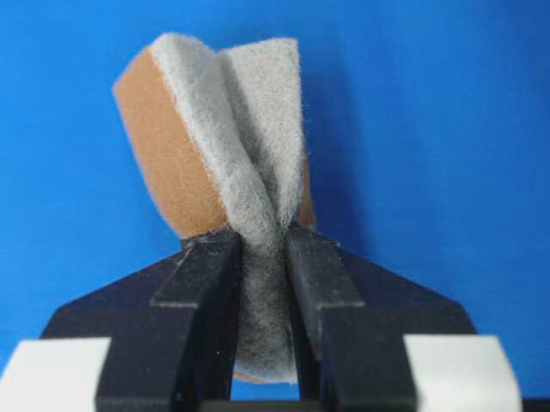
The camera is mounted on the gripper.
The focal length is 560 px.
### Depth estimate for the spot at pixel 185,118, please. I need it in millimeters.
I'd say 157 millimetres.

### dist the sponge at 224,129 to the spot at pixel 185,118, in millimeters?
Around 11 millimetres, point to point.

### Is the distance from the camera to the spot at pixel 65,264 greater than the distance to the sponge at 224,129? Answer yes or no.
Yes

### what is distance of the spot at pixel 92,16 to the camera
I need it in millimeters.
Close to 203 millimetres.

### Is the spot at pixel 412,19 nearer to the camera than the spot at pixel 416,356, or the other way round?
It looks like the spot at pixel 416,356 is nearer.

